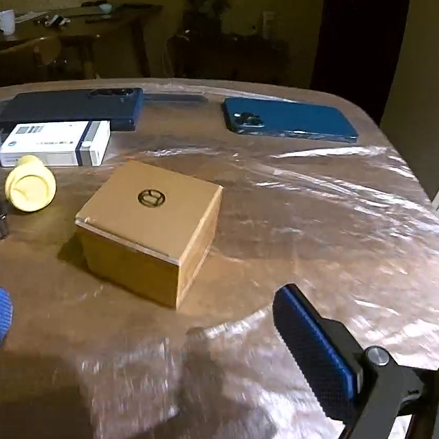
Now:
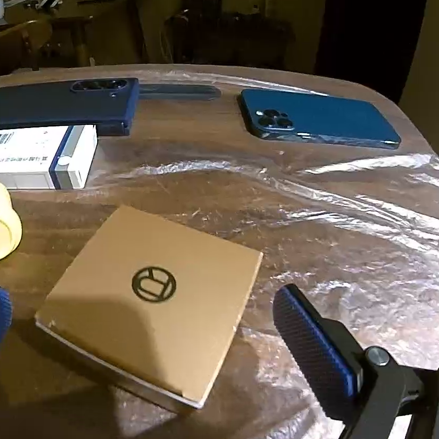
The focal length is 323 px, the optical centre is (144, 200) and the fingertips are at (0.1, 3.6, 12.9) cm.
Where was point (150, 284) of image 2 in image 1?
[149, 197]
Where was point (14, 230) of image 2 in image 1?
[51, 187]
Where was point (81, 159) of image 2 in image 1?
[99, 143]
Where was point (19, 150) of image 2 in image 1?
[50, 136]
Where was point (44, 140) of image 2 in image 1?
[70, 130]
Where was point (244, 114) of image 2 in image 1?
[225, 115]
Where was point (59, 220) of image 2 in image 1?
[82, 186]
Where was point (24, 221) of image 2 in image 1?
[56, 185]
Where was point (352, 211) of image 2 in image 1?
[306, 183]
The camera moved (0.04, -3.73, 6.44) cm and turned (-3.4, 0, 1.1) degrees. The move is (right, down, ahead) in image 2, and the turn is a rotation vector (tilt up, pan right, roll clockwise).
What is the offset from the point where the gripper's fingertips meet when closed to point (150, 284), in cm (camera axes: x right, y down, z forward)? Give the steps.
In image 1: (149, 197)
Lens distortion: small
Without the rotation = (149, 197) rotated by (3.4, 0, -1.1) degrees = (149, 178)
Disparity in y = 178 - 284 = -106 px
Pixels from centre = 178 - 200 = -22 px
Depth = (focal length * move down - pixels from centre * move ahead) / disparity = (323 * (-3.73) - (-22) * 6.44) / (-106) = (-1204.79 - (-141.68)) / (-106) = -1063.11 / (-106) = 10.0 cm
Right of the camera = (x - centre x) * depth / focal length = (150 - 144) * 10.0 / 323 = 0.2 cm
Down from the camera = (y - centre y) * depth / focal length = (284 - 200) * 10.0 / 323 = 2.6 cm
From the fingertips = (right, down, depth) - fingertips = (0.2, 2.6, 10.0) - (0.1, 3.6, 12.9) = (0.1, -1.0, -2.9) cm
Between the fingers? maybe
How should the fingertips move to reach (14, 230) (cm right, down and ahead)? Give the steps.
In image 1: (51, 187)
Lens distortion: small
Without the rotation = (51, 187) rotated by (3.4, 0, -1.1) degrees = (50, 170)
Disparity in y = 170 - 230 = -60 px
Pixels from centre = 170 - 200 = -30 px
Depth = (focal length * move down - pixels from centre * move ahead) / disparity = (323 * (-3.73) - (-30) * 6.44) / (-60) = (-1204.79 - (-193.2)) / (-60) = -1011.59 / (-60) = 16.9 cm
Right of the camera ≈ -7.2 cm
Down from the camera ≈ 1.7 cm
From the fingertips = (right, down, depth) - fingertips = (-7.2, 1.7, 16.9) - (0.1, 3.6, 12.9) = (-7.3, -1.9, 4.0) cm
Between the fingers? no
